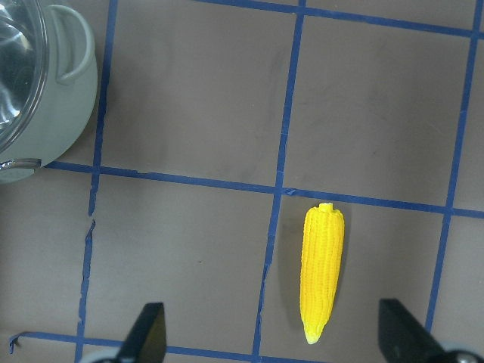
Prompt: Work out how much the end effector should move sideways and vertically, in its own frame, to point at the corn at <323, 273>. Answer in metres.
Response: right: 0.085 and down: 0.083

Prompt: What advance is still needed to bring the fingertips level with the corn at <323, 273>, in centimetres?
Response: 27.0

